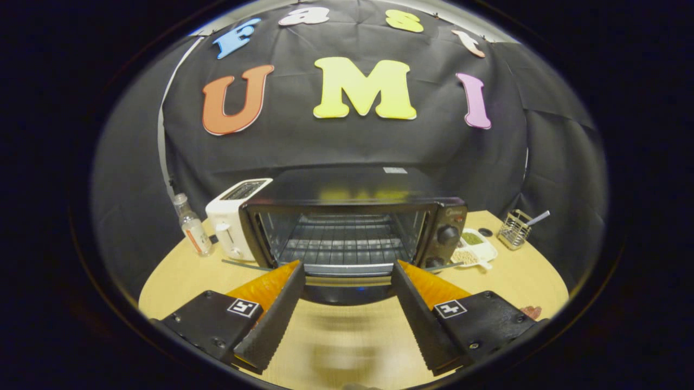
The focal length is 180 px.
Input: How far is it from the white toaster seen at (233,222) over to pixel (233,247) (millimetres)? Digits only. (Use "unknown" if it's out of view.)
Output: 83
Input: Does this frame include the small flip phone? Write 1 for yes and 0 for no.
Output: 0
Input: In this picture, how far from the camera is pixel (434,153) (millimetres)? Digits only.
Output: 555
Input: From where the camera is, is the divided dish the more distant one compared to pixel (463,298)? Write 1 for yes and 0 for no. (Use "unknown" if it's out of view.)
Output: 1
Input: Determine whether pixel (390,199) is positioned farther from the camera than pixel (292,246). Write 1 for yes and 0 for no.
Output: 0
